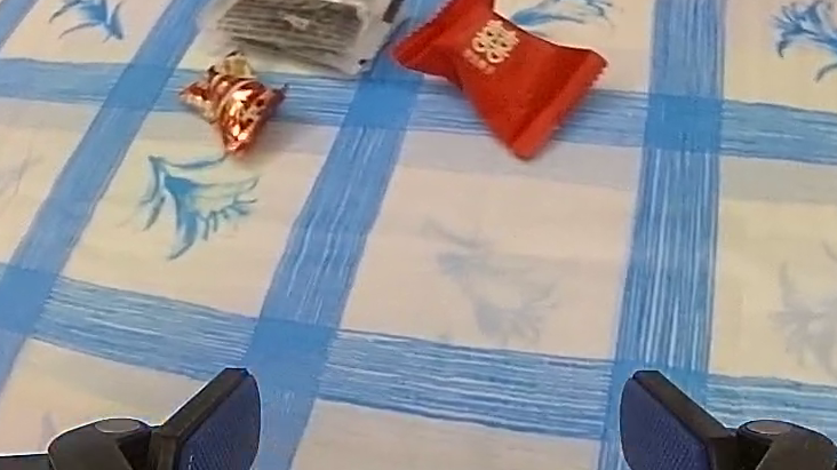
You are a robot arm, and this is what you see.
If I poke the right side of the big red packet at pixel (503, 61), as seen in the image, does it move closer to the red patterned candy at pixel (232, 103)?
yes

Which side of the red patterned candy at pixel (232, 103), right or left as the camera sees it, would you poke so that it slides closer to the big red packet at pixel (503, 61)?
left

